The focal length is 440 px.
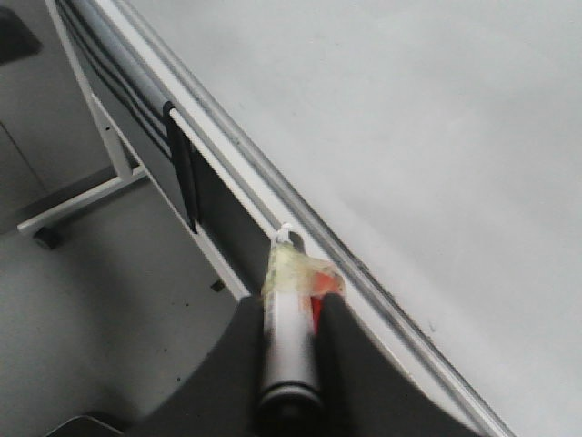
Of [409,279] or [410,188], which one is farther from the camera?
[409,279]

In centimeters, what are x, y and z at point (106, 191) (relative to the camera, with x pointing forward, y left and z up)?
(126.9, 53.1, 4.9)

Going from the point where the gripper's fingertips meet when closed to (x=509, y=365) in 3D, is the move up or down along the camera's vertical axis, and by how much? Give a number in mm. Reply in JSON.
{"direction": "down", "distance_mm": 45}

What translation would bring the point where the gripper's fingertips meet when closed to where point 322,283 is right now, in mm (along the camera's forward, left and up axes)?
(27, -8, 8)

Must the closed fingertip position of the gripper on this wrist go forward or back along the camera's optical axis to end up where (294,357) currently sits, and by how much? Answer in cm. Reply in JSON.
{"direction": "back", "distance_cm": 2.8}

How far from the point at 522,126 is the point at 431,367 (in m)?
0.181

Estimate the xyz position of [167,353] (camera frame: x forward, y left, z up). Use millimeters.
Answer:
(1092, 309, -352)

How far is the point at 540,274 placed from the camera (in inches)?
6.91

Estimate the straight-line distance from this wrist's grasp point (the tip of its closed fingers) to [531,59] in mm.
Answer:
107

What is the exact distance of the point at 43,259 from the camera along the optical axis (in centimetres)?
120.4

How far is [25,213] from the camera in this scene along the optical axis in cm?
118.9

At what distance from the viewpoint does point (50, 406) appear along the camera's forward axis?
991mm

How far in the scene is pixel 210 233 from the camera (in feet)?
2.351

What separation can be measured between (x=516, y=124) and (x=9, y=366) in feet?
4.002

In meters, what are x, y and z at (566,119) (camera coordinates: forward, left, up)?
(0.137, -0.083, 0.027)

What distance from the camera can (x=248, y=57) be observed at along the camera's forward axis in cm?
28.4

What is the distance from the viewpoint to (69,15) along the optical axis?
67.1 cm

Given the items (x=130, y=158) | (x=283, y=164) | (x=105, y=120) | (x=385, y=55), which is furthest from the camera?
(x=130, y=158)

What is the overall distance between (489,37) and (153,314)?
3.729 ft

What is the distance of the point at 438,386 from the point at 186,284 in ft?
3.197

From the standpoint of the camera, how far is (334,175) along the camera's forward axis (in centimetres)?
26.8

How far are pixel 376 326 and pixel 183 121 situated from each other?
1.013 ft

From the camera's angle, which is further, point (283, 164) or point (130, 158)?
point (130, 158)

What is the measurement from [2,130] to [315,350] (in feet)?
3.508

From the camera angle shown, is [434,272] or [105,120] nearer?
[434,272]

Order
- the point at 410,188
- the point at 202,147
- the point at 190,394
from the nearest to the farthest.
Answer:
the point at 190,394
the point at 410,188
the point at 202,147

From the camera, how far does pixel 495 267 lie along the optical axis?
0.637 ft
